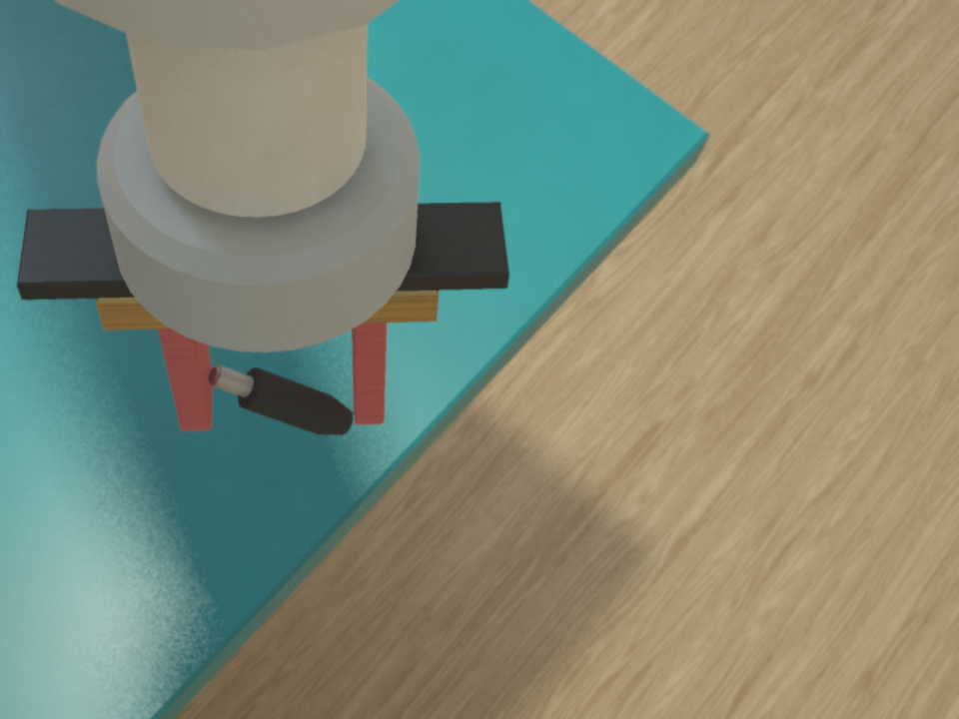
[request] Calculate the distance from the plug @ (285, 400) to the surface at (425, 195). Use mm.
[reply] About 274 millimetres
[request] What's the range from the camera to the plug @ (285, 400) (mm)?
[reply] About 327 millimetres
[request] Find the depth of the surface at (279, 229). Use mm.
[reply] About 243 millimetres
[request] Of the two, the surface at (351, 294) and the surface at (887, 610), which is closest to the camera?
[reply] The surface at (351, 294)
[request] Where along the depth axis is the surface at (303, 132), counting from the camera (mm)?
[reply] About 226 millimetres
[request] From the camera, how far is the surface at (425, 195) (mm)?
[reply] About 586 millimetres
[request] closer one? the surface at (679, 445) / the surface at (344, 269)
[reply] The surface at (344, 269)
